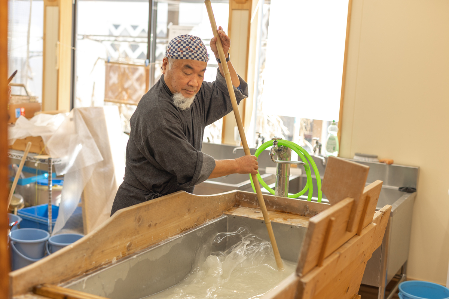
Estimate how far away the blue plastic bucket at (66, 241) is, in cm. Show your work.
Opposite edges: (48, 253), (83, 235)
True span: about 29.2 cm
Span in pixels = sqrt((83 - 48)^2 + (253 - 235)^2) = 39 px
Focal length: about 390 px
Distance from the camera = focal length * true span / span in pixels = 390 * 29.2 / 39 = 292.0 cm
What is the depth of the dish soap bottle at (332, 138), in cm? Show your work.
Opposite edges: (334, 120), (331, 155)
True span: about 26.9 cm
Span in pixels = sqrt((334 - 331)^2 + (155 - 120)^2) = 35 px
Distance from the camera = focal length * true span / span in pixels = 390 * 26.9 / 35 = 299.7 cm
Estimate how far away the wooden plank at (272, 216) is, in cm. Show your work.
Opposite edges: (227, 210), (308, 223)
True span: about 35.6 cm
Span in pixels = sqrt((308 - 227)^2 + (223 - 210)^2) = 82 px
Distance from the camera = focal length * true span / span in pixels = 390 * 35.6 / 82 = 169.3 cm
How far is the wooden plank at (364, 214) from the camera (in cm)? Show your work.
Opposite edges: (369, 194), (359, 235)
True span: about 12.3 cm
Span in pixels = sqrt((369 - 359)^2 + (235 - 194)^2) = 42 px
Distance from the camera = focal length * true span / span in pixels = 390 * 12.3 / 42 = 114.2 cm
